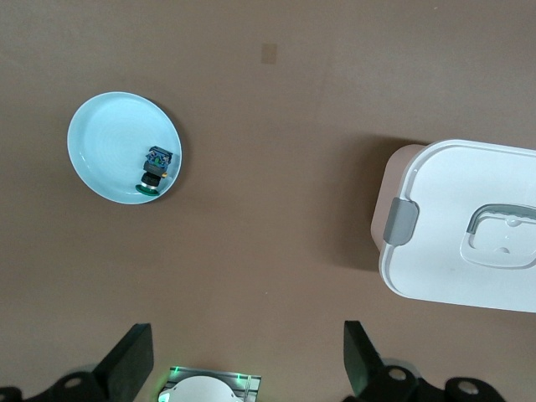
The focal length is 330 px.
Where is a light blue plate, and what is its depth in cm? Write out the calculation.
Position in the image: (114, 129)
Edge pixels: (68, 148), (180, 148)
Apparent size = 180 - 68 = 112 px
True size ≈ 17.8 cm
Distance = focal length × true size / apparent size = 330 × 17.8 / 112 = 52.4 cm
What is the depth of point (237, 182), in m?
0.567
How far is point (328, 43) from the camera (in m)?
0.501
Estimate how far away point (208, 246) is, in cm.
60.5
